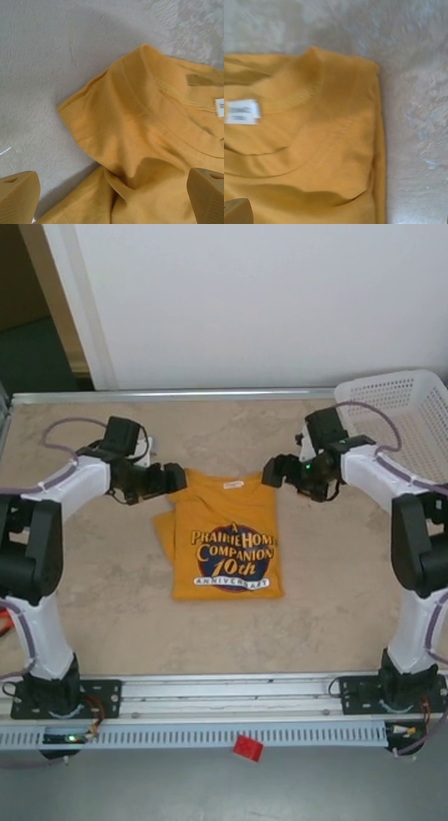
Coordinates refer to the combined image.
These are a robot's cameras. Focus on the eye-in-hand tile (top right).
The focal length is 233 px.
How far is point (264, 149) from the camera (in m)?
0.16
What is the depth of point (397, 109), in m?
0.14
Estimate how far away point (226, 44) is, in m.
0.21
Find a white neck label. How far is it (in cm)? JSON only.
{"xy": [242, 111], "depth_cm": 16.2}
